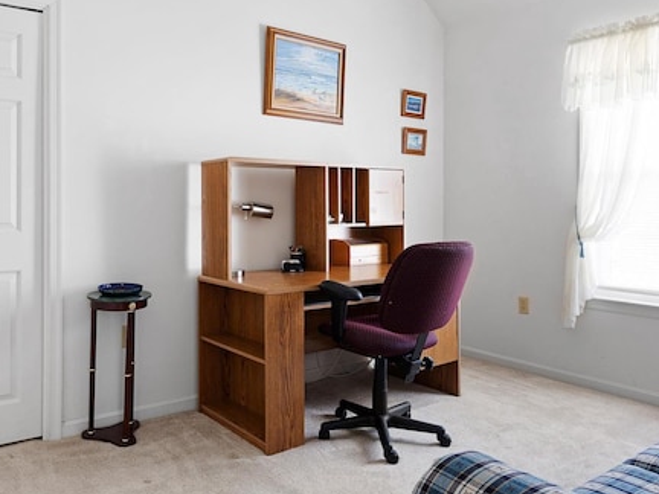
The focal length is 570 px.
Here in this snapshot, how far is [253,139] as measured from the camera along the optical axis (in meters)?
3.39

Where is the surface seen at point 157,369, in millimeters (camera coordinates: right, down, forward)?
(-926, 659, 3017)

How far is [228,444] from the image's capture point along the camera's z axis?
2.73 metres

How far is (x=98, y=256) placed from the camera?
2.78 meters

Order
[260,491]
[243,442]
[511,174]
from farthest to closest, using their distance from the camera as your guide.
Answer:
[511,174] → [243,442] → [260,491]

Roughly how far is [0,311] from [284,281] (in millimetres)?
1377

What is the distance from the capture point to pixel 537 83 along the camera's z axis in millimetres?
3995

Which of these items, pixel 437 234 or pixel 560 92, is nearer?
pixel 560 92

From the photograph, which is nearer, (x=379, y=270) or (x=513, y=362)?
(x=379, y=270)

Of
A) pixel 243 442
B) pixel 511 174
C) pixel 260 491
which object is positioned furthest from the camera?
pixel 511 174

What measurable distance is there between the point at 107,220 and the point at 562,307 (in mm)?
2932

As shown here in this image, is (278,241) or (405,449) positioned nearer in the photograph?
(405,449)

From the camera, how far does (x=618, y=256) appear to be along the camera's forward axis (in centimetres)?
378

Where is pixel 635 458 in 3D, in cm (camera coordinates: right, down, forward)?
(89, 62, 182)

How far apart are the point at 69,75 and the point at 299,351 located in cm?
175

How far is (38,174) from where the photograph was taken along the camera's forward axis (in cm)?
260

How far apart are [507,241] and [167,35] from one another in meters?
2.75

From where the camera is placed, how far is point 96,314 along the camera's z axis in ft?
9.03

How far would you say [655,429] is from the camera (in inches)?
125

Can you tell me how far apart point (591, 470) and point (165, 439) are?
191 centimetres

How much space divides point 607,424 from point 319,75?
8.48 ft

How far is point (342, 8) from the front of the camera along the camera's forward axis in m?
3.81

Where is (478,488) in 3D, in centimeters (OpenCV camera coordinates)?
(28, 46, 115)
